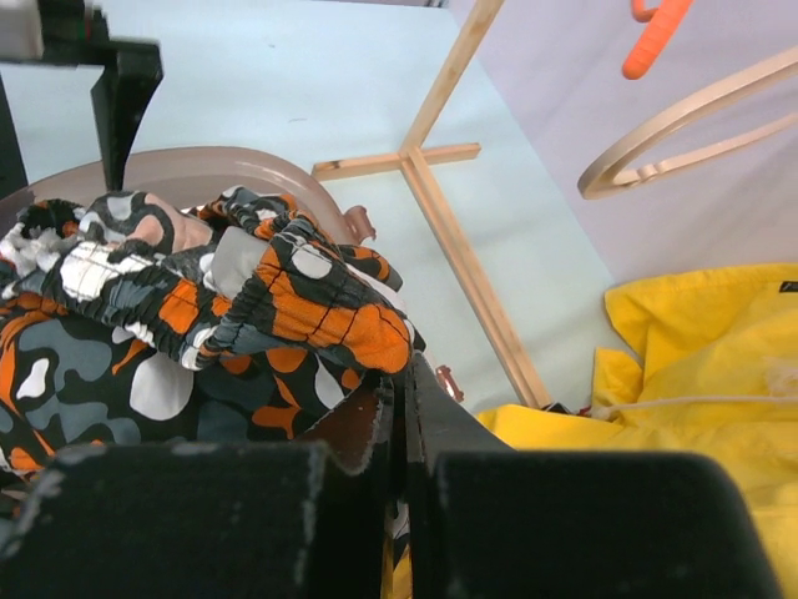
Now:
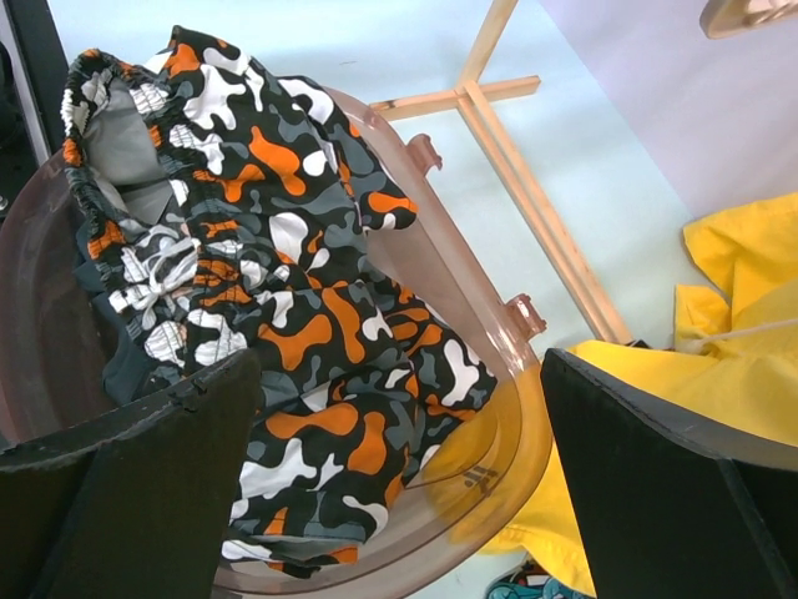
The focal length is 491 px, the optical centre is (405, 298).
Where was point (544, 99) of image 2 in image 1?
[483, 165]
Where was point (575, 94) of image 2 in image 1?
[512, 161]
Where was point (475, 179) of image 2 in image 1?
[413, 240]
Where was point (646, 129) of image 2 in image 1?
[575, 199]
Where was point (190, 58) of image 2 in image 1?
hidden
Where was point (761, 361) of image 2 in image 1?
[655, 432]
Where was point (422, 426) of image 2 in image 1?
hidden
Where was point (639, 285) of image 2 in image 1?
[562, 347]
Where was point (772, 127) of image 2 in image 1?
[679, 211]
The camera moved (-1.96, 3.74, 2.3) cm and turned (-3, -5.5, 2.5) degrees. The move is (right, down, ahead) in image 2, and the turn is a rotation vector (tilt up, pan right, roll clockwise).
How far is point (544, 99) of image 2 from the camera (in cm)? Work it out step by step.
Same point in image 1: (483, 165)
Lens distortion: small
With the camera's turn undone = (483, 165) rotated by (3, 5.5, -2.5) degrees = (527, 130)
Parallax in y = 130 - 99 = 31 px
Pixels from centre = 130 - 298 = -168 px
Depth = (focal length * move down - pixels from centre * move ahead) / parallax = (491 * 3.74 - (-168) * 2.3) / 31 = (1836.34 - (-386.4)) / 31 = 2222.74 / 31 = 71.7 cm
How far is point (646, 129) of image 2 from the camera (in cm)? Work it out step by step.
Same point in image 1: (575, 199)
Lens distortion: small
With the camera's turn undone = (575, 199) rotated by (3, 5.5, -2.5) degrees = (627, 159)
Parallax in y = 159 - 129 = 30 px
Pixels from centre = 159 - 298 = -139 px
Depth = (focal length * move down - pixels from centre * move ahead) / parallax = (491 * 3.74 - (-139) * 2.3) / 30 = (1836.34 - (-319.7)) / 30 = 2156.04 / 30 = 71.9 cm
